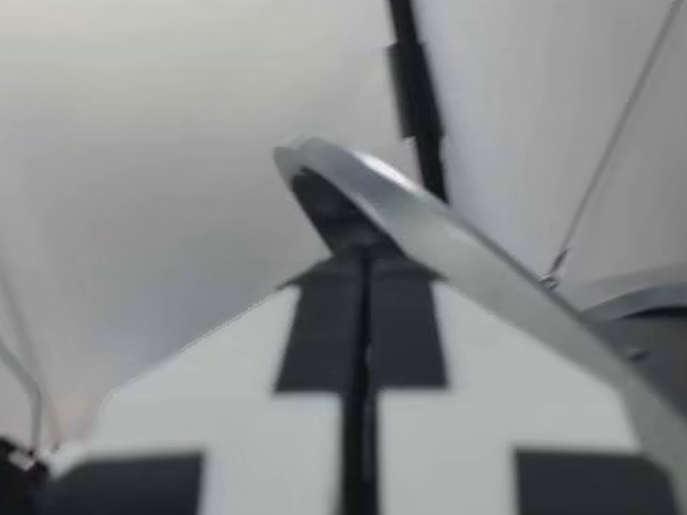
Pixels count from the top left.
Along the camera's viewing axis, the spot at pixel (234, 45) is 82 centimeters out.
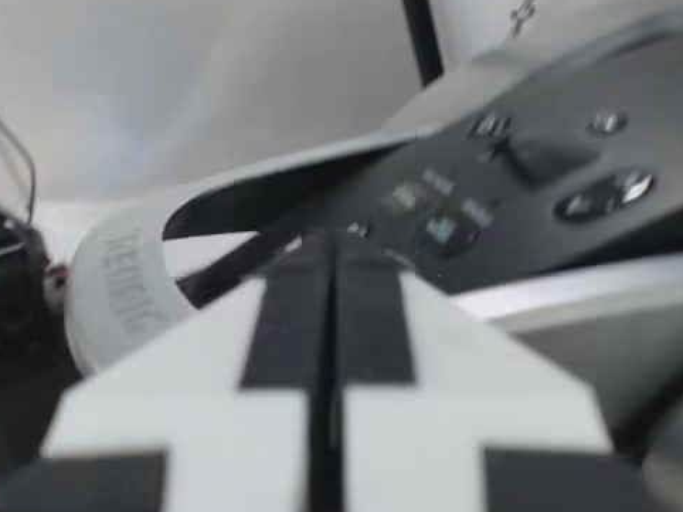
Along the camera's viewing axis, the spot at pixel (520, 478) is 6 centimeters out.
